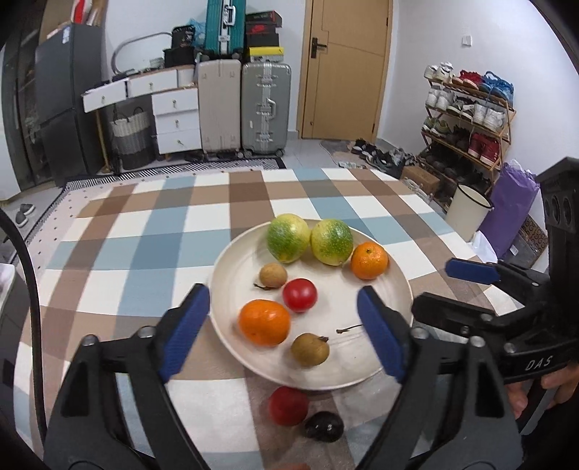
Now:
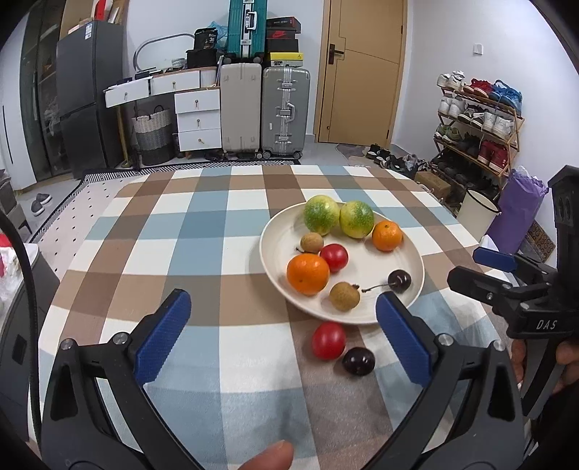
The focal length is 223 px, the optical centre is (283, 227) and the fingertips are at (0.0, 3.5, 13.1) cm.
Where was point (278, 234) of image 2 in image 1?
[234, 265]
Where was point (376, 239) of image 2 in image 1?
[356, 266]
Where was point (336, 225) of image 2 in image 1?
[305, 250]
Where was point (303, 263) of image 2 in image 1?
[255, 315]
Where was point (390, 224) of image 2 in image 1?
[373, 248]
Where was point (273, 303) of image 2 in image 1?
[225, 355]
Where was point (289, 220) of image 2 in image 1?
[250, 245]
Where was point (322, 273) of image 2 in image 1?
[280, 326]
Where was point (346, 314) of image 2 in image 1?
[312, 369]
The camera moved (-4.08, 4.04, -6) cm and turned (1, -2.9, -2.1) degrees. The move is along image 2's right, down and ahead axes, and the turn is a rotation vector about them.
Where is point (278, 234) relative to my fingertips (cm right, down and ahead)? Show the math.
In image 1: (234, 265)
Lens distortion: small
Corrected for the turn = (234, 265) rotated by (-1, 2.9, 2.1) degrees = (244, 267)
Disparity in x = 244 - 278 = -34 px
Pixels from centre = 244 - 283 = -39 px
Depth = (focal length * move right - pixels from centre * move ahead) / disparity = (223 * (-4.08) - (-39) * (-6)) / (-34) = (-909.84 - 234) / (-34) = -1143.84 / (-34) = 33.6 cm
Right of the camera = (x - centre x) * depth / focal length = (278 - 283) * 33.6 / 223 = -0.8 cm
Down from the camera = (y - centre y) * depth / focal length = (234 - 227) * 33.6 / 223 = 1.1 cm
Offset = (right, down, depth) - fingertips = (-0.8, 1.1, 33.6) - (0.0, 3.5, 13.1) = (-0.8, -2.4, 20.5) cm
Between the fingers? no
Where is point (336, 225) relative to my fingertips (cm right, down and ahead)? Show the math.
In image 1: (305, 250)
Lens distortion: small
Corrected for the turn = (305, 250) rotated by (-1, 2.9, 2.1) degrees = (316, 255)
Disparity in y = 255 - 225 = 30 px
Pixels from centre = 255 - 227 = 28 px
Depth = (focal length * move down - pixels from centre * move ahead) / disparity = (223 * 4.04 - 28 * (-6)) / 30 = (900.92 - (-168)) / 30 = 1068.92 / 30 = 35.6 cm
Right of the camera = (x - centre x) * depth / focal length = (336 - 283) * 35.6 / 223 = 8.5 cm
Down from the camera = (y - centre y) * depth / focal length = (225 - 227) * 35.6 / 223 = -0.3 cm
Offset = (right, down, depth) - fingertips = (8.5, -0.3, 35.6) - (0.0, 3.5, 13.1) = (8.5, -3.8, 22.5) cm
Between the fingers? no
